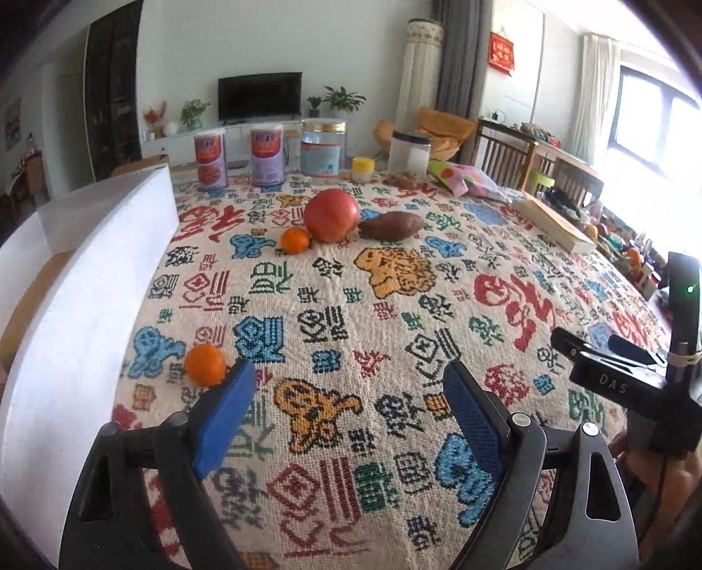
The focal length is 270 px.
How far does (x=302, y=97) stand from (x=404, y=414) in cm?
298.6

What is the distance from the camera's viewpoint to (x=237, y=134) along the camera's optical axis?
223.8 centimetres

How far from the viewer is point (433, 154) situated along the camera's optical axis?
5.449 ft

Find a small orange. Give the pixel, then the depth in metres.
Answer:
[295,240], 0.302 metres

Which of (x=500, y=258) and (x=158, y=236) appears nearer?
(x=158, y=236)

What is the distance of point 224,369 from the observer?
0.18 meters

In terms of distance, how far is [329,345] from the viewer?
0.715 ft

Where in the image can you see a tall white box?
(87, 307)

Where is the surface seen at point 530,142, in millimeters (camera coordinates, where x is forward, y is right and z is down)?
(1434, 1344, -1089)

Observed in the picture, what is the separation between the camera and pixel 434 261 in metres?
0.33

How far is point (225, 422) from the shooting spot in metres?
0.08

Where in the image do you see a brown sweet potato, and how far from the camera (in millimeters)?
(392, 226), 335 millimeters

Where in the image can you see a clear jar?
(323,149)

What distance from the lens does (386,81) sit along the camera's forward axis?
2.27 m

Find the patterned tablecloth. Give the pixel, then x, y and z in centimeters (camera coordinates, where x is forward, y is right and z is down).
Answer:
(395, 307), at (25.7, 4.6, 1.7)

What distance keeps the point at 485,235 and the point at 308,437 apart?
40.0 centimetres

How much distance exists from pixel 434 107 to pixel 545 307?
2812 mm

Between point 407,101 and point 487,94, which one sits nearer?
point 487,94

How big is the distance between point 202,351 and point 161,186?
25.0cm

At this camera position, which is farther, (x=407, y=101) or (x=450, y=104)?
(x=407, y=101)

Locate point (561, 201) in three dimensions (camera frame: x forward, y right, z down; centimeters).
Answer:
(72.0, 78.0, -32.6)

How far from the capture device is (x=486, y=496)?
12.3cm

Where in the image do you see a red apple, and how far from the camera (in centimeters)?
[331,215], 30.1 centimeters
